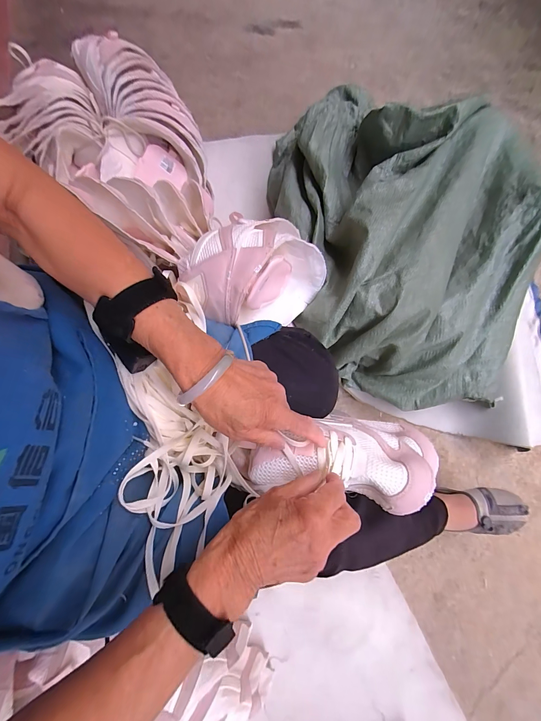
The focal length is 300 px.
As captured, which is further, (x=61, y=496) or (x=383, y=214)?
(x=383, y=214)

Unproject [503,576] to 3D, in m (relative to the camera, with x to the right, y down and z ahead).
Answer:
(0.514, 0.475, 0.659)

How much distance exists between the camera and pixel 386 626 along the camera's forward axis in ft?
1.962

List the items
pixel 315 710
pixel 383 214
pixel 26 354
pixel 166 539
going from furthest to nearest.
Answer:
1. pixel 315 710
2. pixel 383 214
3. pixel 166 539
4. pixel 26 354

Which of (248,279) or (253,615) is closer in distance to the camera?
(248,279)

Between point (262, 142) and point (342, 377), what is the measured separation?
726mm

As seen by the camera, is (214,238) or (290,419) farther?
(214,238)

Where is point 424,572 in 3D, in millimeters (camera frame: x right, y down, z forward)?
(328, 452, 637)

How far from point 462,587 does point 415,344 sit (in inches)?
21.41

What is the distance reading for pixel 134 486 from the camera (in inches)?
11.85

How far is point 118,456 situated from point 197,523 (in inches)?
4.14

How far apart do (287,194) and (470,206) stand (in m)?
0.373

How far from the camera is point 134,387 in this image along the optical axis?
31.2 cm

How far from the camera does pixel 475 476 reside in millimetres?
700

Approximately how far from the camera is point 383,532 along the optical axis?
391 mm

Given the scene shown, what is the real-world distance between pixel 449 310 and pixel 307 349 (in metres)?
0.318

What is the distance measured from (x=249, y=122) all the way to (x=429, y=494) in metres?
1.078

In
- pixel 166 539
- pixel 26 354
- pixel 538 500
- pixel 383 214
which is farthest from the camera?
pixel 538 500

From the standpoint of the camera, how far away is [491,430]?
672mm

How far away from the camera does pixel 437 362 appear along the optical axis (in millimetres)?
568

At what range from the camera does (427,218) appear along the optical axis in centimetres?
53.6

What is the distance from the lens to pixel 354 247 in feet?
1.794

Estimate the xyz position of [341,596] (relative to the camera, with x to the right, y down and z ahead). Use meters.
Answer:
(0.137, 0.455, 0.577)
